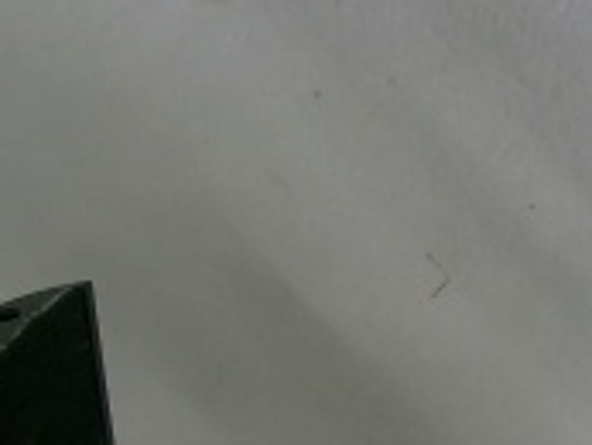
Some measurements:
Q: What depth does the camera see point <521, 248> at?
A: about 5.3 inches
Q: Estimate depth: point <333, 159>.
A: about 5.3 inches
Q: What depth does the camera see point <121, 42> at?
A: about 5.2 inches
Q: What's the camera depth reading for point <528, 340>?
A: about 5.3 inches
